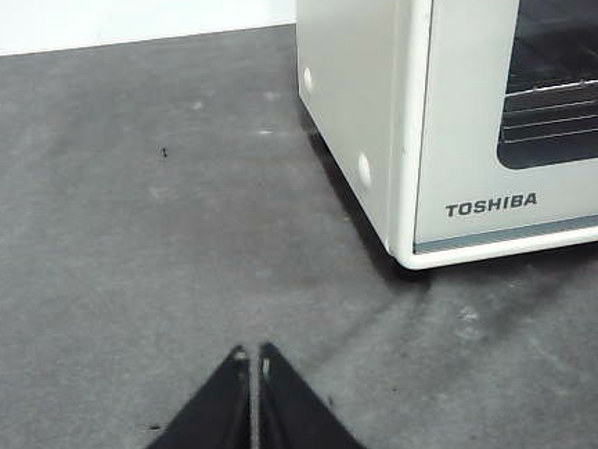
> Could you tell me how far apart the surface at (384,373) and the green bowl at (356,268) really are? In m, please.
I don't see any green bowl in this image.
